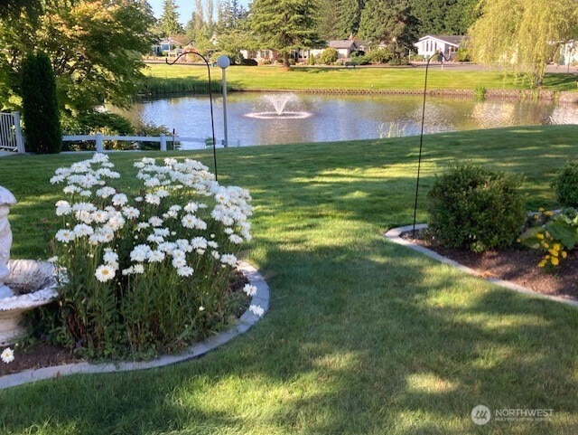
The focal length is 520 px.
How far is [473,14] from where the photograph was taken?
5041 centimetres

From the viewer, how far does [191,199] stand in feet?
12.2

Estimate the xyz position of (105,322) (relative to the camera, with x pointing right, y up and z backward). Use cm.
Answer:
(-94, -54, -270)

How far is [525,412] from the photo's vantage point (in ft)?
7.55

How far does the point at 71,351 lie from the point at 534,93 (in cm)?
3295

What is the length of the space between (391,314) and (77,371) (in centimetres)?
183

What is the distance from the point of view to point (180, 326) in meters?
2.85

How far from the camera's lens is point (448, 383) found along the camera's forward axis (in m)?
2.51

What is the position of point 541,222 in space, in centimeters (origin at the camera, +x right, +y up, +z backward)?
(233, -4, -484)

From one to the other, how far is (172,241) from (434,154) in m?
7.16

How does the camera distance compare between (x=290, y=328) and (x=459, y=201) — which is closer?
(x=290, y=328)

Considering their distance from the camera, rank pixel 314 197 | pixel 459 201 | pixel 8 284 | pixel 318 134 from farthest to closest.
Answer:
pixel 318 134
pixel 314 197
pixel 459 201
pixel 8 284

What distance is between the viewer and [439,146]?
10.1m

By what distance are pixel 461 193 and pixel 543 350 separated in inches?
71.1

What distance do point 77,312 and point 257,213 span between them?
9.83ft

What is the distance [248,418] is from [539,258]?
3.01m

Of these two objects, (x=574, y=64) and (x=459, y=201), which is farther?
(x=574, y=64)

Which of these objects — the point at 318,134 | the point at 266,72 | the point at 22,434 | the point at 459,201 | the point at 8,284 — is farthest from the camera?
the point at 266,72

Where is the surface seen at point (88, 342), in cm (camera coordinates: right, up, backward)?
(-104, -65, -272)

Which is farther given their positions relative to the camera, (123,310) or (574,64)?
(574,64)

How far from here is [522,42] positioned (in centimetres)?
2741

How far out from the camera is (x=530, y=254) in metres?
4.31

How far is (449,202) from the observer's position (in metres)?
4.41
